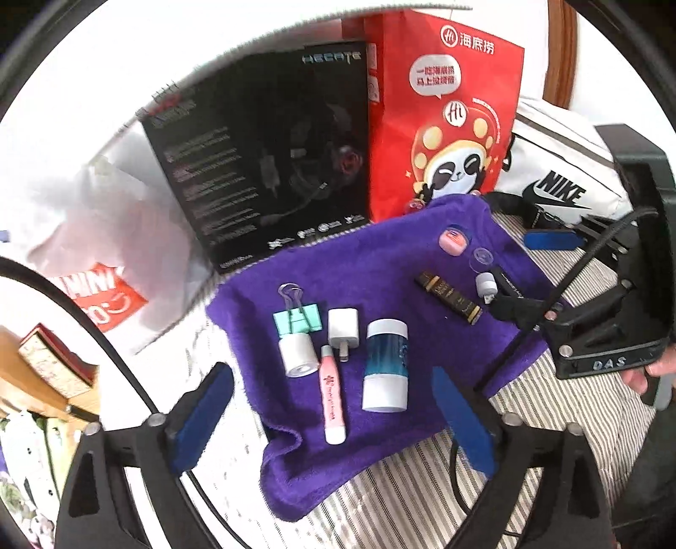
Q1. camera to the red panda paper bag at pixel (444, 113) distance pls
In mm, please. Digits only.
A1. 218

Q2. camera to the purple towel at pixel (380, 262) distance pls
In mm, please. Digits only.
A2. 292

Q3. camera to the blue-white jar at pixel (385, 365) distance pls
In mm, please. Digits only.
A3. 193

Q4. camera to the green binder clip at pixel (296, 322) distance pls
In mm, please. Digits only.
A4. 244

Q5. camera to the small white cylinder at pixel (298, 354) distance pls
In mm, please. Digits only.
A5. 212

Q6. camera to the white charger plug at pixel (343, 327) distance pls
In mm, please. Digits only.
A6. 224

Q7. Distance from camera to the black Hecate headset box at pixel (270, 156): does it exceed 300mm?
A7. no

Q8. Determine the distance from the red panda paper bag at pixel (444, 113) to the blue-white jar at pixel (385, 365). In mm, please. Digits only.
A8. 269

